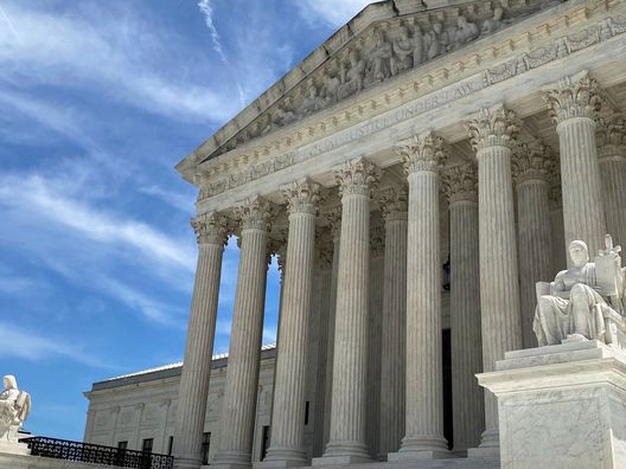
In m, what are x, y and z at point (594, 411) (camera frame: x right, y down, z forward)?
(4.29, 2.70, 10.90)

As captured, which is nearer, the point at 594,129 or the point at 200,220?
the point at 594,129

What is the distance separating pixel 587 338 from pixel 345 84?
2083 centimetres

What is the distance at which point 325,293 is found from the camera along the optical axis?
121ft

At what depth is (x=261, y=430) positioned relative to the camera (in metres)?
42.8

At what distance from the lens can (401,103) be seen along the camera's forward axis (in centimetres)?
2819

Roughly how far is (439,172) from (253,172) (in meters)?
9.12

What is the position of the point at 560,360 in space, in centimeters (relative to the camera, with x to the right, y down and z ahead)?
(394, 201, 1148)

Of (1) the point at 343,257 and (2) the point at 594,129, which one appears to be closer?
(2) the point at 594,129

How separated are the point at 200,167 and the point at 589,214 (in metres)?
19.4

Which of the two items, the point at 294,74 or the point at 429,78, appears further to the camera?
the point at 294,74

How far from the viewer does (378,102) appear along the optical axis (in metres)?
28.8

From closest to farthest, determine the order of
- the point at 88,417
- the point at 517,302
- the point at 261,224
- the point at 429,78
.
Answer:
the point at 517,302 < the point at 429,78 < the point at 261,224 < the point at 88,417

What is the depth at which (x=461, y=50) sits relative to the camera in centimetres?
2607

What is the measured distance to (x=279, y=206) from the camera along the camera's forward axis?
34.0 meters

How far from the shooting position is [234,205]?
110 ft

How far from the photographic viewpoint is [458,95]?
26.4 meters

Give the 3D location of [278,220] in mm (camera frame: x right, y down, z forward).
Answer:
(-1660, -639, 35703)

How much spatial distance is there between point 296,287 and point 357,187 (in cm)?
464

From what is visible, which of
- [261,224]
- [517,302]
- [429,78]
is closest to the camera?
[517,302]

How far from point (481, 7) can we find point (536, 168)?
629 centimetres

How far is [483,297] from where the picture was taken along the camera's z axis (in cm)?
2308

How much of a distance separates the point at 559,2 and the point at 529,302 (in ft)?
33.8
